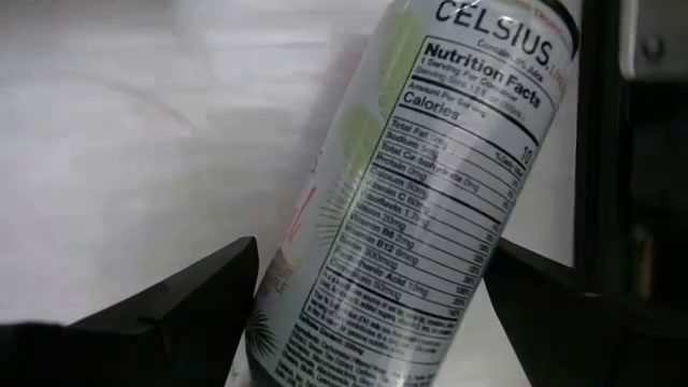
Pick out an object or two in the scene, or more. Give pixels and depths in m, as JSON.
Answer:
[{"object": "white can", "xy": [430, 183], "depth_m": 0.071}]

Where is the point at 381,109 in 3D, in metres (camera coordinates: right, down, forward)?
(0.009, -0.018, 0.076)

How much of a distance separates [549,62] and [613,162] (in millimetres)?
93

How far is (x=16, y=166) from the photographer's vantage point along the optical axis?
0.344 ft

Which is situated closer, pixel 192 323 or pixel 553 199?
pixel 192 323

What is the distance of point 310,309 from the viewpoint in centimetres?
7.5

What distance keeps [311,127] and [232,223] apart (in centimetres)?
4.3

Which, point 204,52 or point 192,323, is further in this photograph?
point 204,52

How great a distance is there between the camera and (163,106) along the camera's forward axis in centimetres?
11.1

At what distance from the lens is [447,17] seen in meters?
0.074

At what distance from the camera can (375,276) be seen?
71mm

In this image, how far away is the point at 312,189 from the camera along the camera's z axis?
0.083 m

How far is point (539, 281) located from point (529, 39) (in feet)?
0.179

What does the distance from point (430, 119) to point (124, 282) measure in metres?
0.111

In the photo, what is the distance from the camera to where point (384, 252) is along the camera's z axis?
7.1cm

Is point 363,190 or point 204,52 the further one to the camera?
point 204,52

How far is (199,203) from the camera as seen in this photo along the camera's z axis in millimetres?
118

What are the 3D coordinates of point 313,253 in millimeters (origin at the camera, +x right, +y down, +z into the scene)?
(-6, 13, 77)
